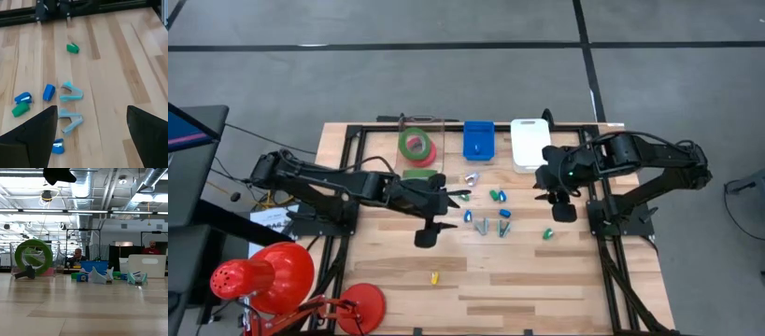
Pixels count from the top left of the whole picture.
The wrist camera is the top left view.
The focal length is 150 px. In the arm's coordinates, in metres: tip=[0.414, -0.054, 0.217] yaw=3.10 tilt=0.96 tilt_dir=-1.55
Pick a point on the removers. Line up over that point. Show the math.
Removers: at (76, 94)
Spot straight below the gripper: (95, 161)
Offset right in the image ~ -0.036 m
Offset up in the image ~ 0.147 m
Image right, in the arm's axes = (cos(yaw), sin(yaw)) = (cos(3.10), sin(3.10)) = (-0.999, 0.042)
Image up, in the arm's axes = (-sin(yaw), cos(yaw)) = (-0.042, -0.999)
Move = offset right * image right + offset up * image up = -0.036 * (-0.999, 0.042) + 0.147 * (-0.042, -0.999) = (0.030, -0.148) m
Goal = tip + move = (0.414, -0.054) + (0.030, -0.148) = (0.444, -0.202) m
Distance to move = sqrt(0.030**2 + (-0.148)**2) = 0.151 m
Already lined up (within 0.02 m)? 0.151 >= 0.02, so no
